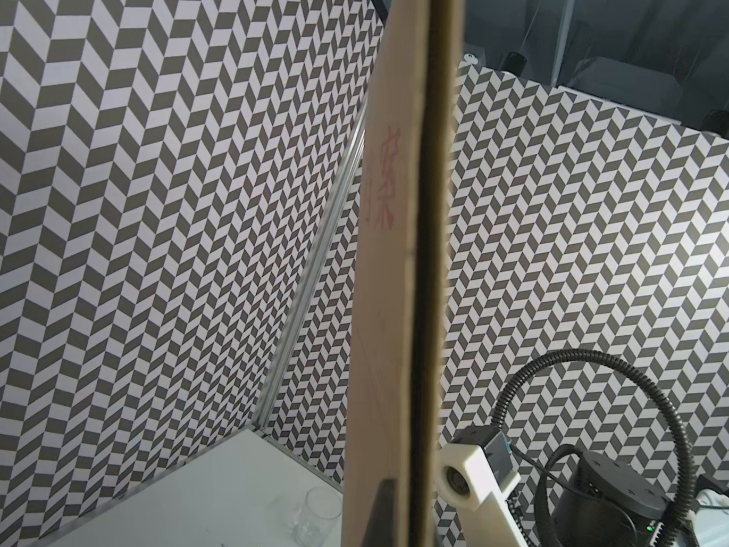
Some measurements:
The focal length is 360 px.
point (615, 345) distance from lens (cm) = 65.0
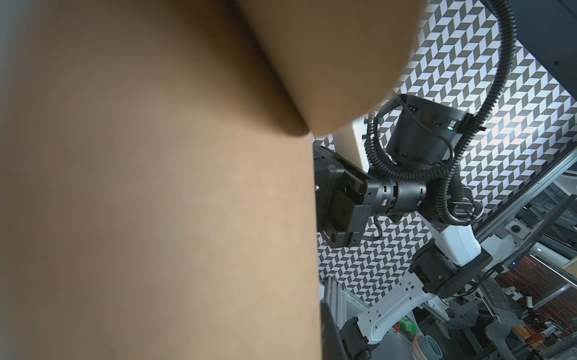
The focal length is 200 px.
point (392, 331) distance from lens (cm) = 72.2
